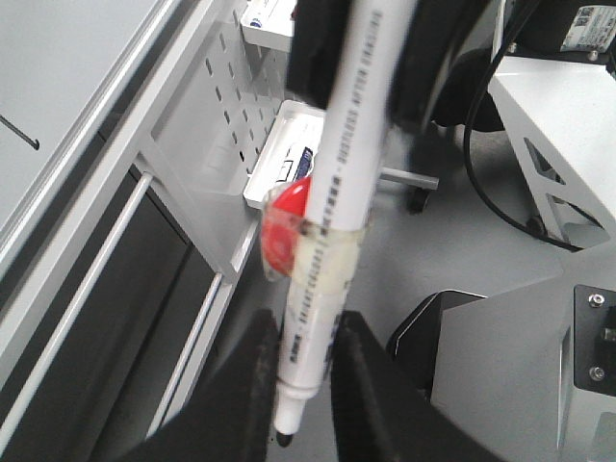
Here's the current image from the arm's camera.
Depth estimate for the white marker seen at [337, 213], please. Measure in cm. Answer in JSON.
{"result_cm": 8.9}
Point [188, 115] or point [510, 336]: which one is nearer the camera? Answer in JSON.
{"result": "point [188, 115]"}
please estimate depth for point [558, 79]
Measure in cm. Answer in JSON.
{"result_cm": 45.1}
Distance of point [255, 301] from the lens (cm)? Answer in JSON.
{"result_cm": 113.3}
I want the one farther from the camera, point [295, 137] or point [11, 173]. Answer in JSON.
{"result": "point [295, 137]"}
What distance is point [356, 328] from the camera at (cm)? Answer in JSON.
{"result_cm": 10.2}
How far do you reckon point [356, 328] is from the white marker seen at [337, 213] (cm)? Answer in JSON.
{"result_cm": 2.8}
